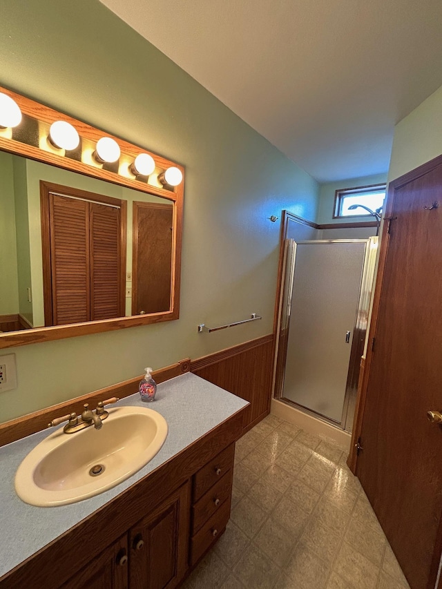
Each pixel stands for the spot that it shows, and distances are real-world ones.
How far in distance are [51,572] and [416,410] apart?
155cm

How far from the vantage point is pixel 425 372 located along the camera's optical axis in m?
1.15

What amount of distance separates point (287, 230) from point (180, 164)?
1.33 metres

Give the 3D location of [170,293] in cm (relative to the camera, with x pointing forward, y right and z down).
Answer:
(140, -30, -1)

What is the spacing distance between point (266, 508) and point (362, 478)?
0.75 m

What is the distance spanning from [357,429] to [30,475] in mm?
2018

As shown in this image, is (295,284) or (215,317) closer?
(215,317)

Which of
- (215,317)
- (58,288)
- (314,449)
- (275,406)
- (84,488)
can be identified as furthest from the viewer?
(275,406)

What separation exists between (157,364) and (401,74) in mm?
2011

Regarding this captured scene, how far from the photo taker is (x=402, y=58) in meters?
1.12

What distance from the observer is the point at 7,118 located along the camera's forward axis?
2.59 feet

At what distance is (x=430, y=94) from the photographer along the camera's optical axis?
4.32 ft

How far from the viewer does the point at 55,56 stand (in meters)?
0.88

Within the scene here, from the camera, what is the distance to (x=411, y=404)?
124 centimetres

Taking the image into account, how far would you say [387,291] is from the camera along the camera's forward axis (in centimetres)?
152

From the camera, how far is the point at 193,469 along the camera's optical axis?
98cm

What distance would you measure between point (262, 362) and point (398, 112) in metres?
2.11

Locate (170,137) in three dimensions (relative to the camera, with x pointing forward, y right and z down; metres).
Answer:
(1.28, -0.27, -0.85)

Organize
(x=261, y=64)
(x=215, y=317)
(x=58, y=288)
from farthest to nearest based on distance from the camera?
(x=215, y=317) > (x=261, y=64) > (x=58, y=288)

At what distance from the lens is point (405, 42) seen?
1039 millimetres

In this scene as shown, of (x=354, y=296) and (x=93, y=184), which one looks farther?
(x=354, y=296)

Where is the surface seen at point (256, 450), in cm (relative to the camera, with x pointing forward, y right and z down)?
(202, 30, 133)

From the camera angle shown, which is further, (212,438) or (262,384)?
(262,384)
